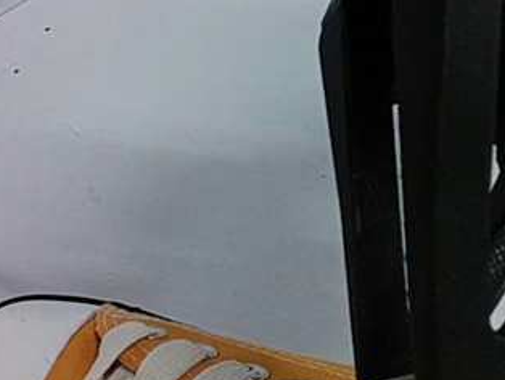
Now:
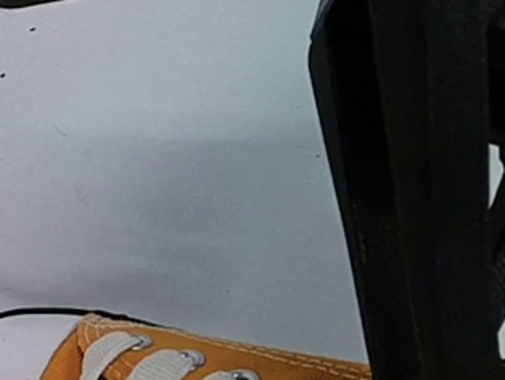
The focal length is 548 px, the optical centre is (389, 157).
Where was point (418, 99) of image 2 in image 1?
moved
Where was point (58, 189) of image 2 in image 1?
[70, 187]
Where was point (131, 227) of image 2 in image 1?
[139, 229]
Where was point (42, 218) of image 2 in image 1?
[53, 213]
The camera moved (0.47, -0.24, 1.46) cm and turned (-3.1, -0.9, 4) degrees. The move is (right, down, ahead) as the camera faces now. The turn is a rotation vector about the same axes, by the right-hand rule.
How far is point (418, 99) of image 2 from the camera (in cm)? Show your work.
In image 1: it moved, so can't triangulate
Estimated depth ≈ 6.8 cm
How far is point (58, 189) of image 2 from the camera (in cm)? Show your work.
In image 1: (70, 187)
Lens distortion: too large to triangulate
Estimated depth ≈ 23.6 cm
